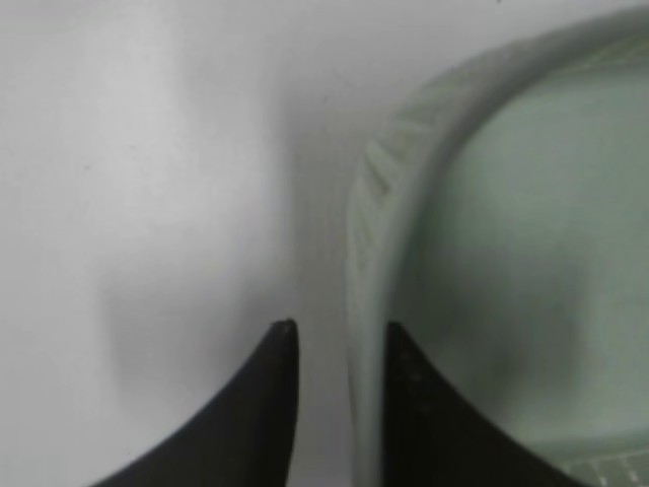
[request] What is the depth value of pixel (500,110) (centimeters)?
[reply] 14.8
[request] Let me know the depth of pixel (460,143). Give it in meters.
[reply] 0.149
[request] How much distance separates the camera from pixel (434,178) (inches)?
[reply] 6.0
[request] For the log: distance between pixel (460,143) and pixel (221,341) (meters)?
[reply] 0.095
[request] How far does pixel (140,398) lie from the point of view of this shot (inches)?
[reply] 6.3
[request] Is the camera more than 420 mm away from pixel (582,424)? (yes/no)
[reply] no
